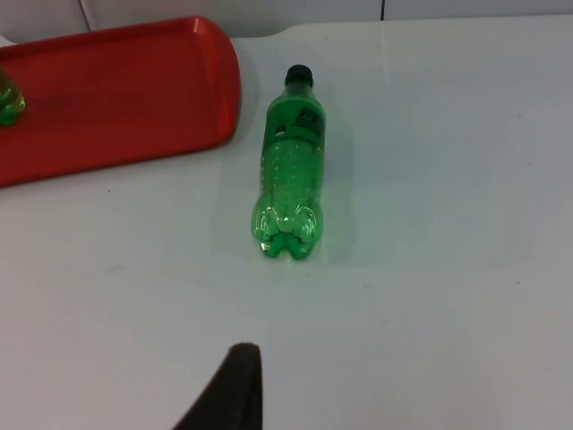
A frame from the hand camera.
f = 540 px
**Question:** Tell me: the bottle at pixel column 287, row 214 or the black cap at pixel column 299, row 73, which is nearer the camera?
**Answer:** The bottle.

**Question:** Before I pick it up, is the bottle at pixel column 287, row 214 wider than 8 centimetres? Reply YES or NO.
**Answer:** NO.

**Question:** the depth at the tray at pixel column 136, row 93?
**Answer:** Maybe 65.3 centimetres.

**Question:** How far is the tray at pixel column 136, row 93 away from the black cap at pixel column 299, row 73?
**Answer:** The distance is about 20.1 centimetres.

